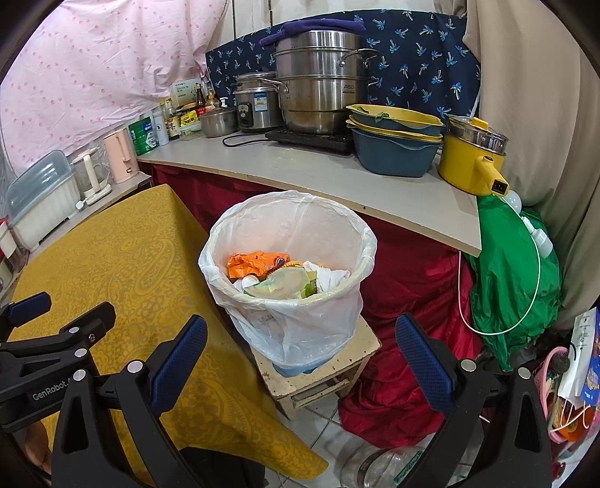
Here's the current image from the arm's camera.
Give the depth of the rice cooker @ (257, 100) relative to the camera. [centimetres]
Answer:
72.7
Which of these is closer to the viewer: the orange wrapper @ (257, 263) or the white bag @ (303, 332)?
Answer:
white bag
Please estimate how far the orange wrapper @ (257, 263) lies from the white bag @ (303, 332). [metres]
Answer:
0.126
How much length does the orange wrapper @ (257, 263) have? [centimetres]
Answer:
9.5
